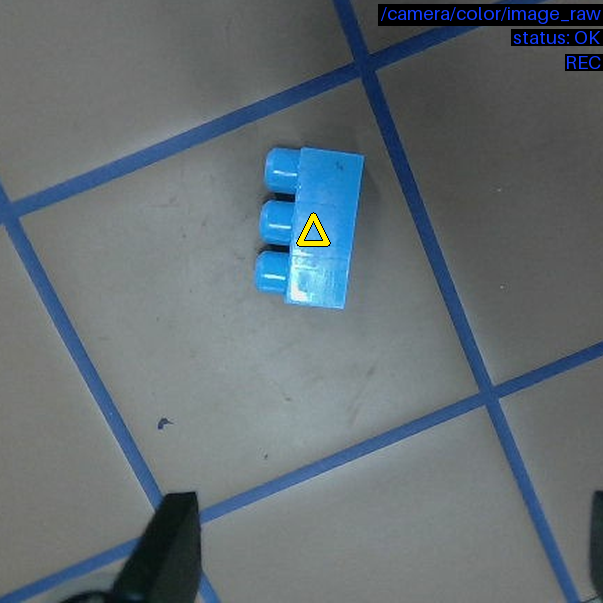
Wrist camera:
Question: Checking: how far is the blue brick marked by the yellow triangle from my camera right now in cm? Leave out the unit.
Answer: 39.8

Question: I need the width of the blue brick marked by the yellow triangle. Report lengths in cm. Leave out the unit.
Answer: 5.9

